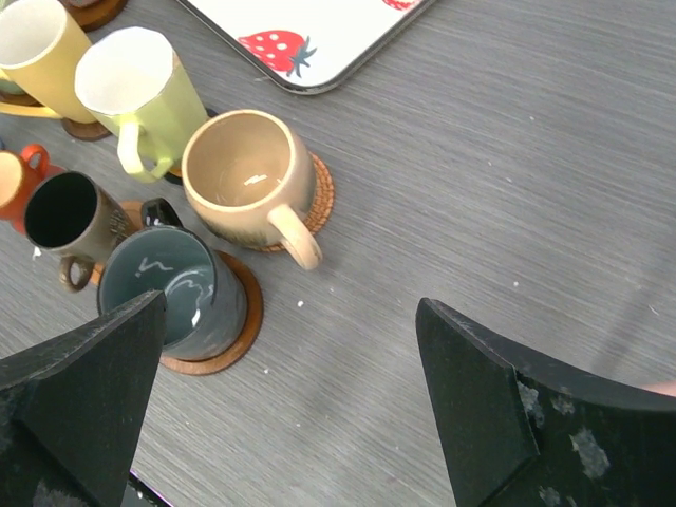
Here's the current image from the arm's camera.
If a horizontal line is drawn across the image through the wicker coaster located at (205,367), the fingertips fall above it.
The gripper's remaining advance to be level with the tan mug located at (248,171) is 23 centimeters.
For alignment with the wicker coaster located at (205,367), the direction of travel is left.
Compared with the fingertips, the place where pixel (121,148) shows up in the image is higher.
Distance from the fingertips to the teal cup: 22 centimeters.
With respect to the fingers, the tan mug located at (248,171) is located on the left.
